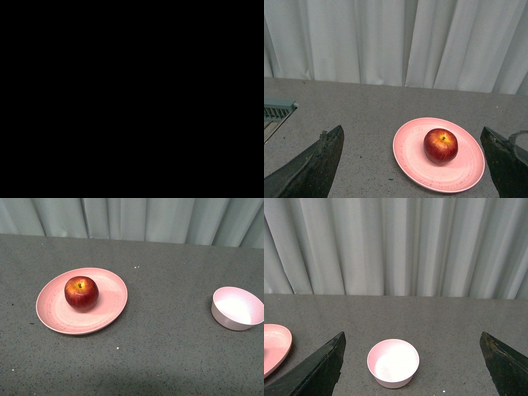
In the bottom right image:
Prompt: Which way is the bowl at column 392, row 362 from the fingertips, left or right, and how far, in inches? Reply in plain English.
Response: The left/right displacement of the bowl at column 392, row 362 relative to the tool tip is 0.7 inches left.

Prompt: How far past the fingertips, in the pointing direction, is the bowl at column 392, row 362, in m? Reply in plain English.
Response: Depth-wise, along the approach, the bowl at column 392, row 362 lies in front of the fingers by 0.208 metres.

